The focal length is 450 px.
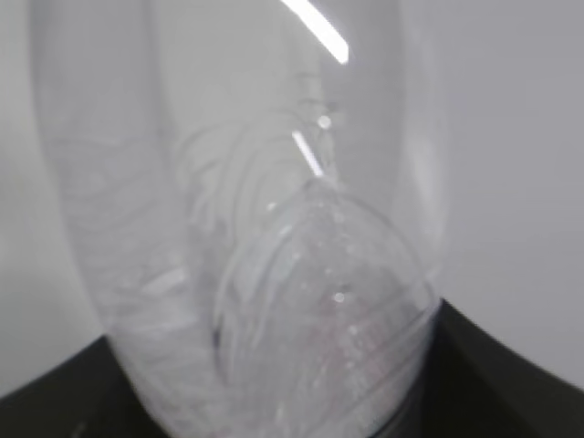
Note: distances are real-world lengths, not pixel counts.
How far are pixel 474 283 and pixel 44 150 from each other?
0.261 meters

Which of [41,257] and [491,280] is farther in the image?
[491,280]

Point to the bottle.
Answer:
(275, 275)

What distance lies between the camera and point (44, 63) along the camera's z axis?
21.5cm

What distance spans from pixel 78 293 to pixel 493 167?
26.4 cm

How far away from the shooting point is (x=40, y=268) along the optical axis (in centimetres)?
23.7

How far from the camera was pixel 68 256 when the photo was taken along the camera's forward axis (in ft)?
0.839

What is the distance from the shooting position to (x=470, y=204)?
288 mm

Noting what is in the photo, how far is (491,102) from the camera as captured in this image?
28.6cm

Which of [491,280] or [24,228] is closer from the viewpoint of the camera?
[24,228]

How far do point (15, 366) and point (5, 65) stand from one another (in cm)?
14.7

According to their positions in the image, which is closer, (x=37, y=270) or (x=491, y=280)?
(x=37, y=270)

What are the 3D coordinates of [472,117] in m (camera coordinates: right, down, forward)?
(0.113, -0.054, 0.287)

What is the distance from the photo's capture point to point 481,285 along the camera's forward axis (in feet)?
0.943

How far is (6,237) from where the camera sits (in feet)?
0.716

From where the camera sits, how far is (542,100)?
28.2cm

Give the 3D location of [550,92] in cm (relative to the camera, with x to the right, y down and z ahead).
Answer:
(16.0, -6.9, 28.2)

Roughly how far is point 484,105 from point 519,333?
14.6 centimetres
